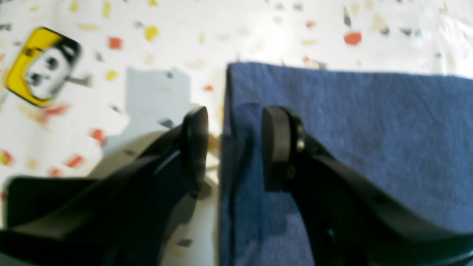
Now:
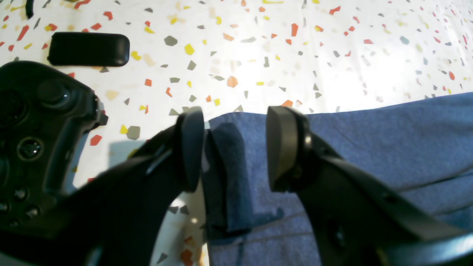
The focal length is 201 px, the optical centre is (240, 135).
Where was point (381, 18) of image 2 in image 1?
out of view
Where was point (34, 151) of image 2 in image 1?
out of view
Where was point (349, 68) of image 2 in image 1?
out of view
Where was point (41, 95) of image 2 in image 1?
out of view
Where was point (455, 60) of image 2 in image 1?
out of view
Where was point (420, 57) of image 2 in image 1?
out of view
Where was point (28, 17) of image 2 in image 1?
out of view
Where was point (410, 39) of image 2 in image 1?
out of view
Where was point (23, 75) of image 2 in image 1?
out of view
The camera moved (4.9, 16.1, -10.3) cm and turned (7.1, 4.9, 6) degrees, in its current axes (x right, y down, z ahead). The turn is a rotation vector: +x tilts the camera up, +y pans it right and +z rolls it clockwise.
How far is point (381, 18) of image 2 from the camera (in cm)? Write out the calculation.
In image 1: out of view, so can't triangulate
Depth ≈ 27.4 cm
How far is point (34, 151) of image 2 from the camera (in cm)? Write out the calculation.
In image 1: out of view, so can't triangulate
Depth ≈ 13.5 cm
